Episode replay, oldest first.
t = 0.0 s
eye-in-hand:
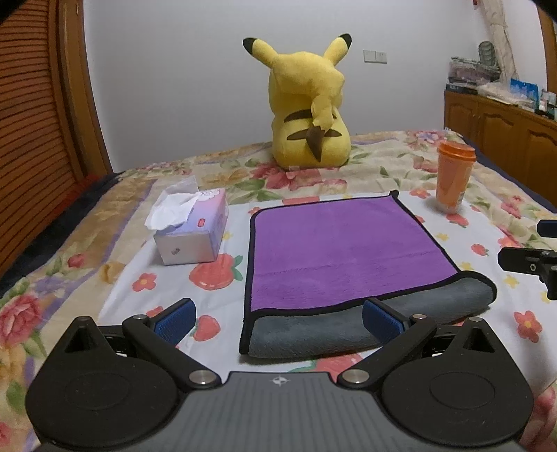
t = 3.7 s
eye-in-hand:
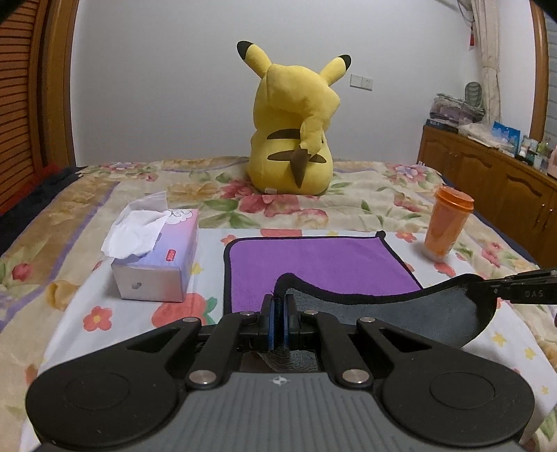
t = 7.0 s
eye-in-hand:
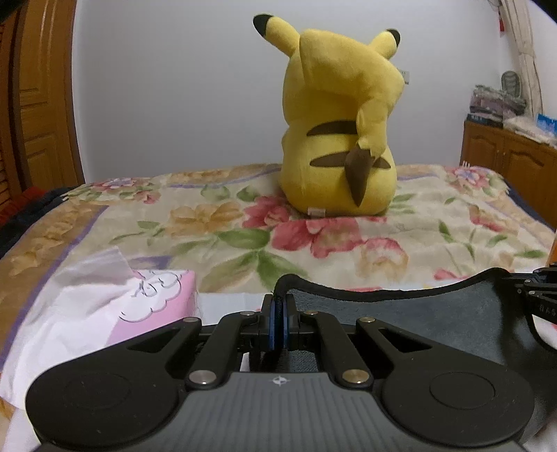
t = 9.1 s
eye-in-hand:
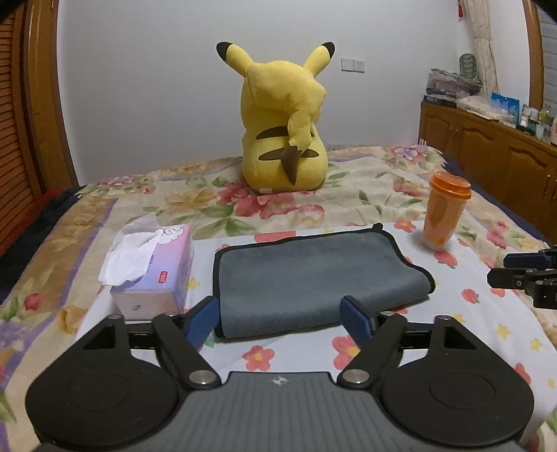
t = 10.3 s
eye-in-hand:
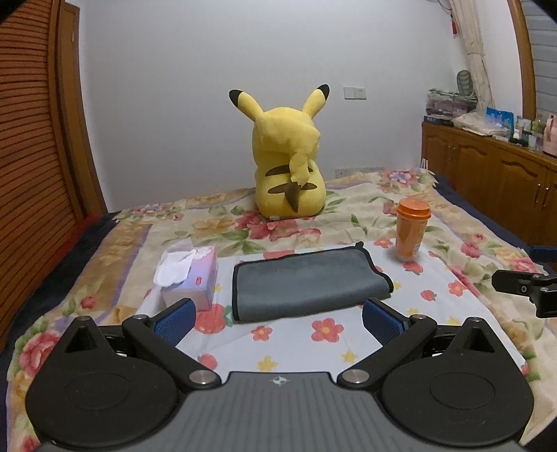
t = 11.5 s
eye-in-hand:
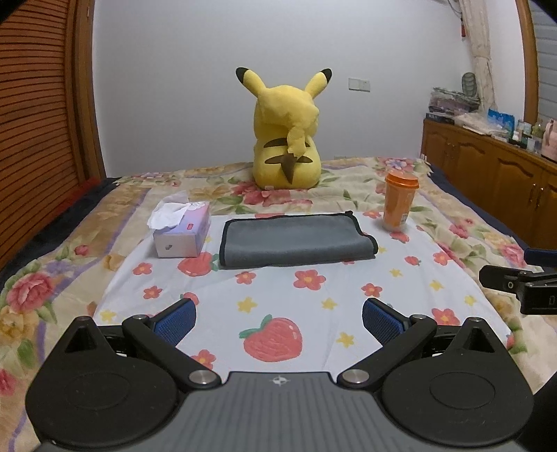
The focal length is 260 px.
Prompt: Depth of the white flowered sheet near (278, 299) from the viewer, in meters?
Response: 0.401

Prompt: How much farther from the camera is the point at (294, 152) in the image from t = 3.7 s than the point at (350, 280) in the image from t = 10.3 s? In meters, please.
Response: 0.106

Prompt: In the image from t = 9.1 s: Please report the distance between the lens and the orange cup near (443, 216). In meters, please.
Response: 0.390

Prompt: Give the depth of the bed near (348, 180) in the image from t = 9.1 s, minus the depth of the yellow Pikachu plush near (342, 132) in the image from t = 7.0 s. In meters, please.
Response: 0.327

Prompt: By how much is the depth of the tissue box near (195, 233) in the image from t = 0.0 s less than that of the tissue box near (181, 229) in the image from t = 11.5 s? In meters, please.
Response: 0.117

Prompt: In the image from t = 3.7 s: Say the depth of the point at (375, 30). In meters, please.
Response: 1.253

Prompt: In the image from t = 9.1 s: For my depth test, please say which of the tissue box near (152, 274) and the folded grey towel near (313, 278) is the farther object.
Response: folded grey towel

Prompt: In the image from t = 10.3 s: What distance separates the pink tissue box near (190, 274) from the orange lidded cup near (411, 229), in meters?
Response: 0.471

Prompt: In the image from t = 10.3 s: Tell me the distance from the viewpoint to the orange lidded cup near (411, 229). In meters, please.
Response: 0.520

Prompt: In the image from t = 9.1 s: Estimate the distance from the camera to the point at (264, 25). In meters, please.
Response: 1.170

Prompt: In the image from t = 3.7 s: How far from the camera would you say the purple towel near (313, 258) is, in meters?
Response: 0.408

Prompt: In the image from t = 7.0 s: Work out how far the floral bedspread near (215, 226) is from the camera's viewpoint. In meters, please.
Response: 0.447

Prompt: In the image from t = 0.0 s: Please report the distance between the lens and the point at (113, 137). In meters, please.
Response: 1.509

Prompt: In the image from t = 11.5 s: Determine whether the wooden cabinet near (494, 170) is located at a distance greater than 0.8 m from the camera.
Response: Yes.

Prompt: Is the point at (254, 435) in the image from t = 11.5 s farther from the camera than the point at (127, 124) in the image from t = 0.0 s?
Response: No.

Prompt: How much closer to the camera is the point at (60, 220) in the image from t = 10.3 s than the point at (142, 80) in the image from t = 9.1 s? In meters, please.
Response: 0.560

